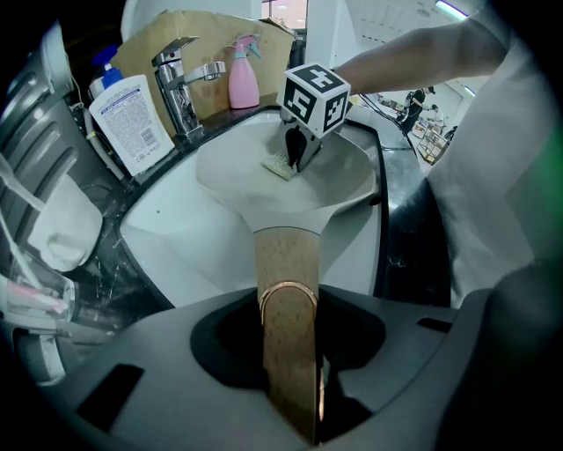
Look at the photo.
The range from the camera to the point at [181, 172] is 192mm.
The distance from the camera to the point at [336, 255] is 142mm.
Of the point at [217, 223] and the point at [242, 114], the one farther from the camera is the point at [242, 114].
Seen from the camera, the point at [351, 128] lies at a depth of 266mm.
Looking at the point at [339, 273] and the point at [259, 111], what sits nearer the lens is the point at [339, 273].
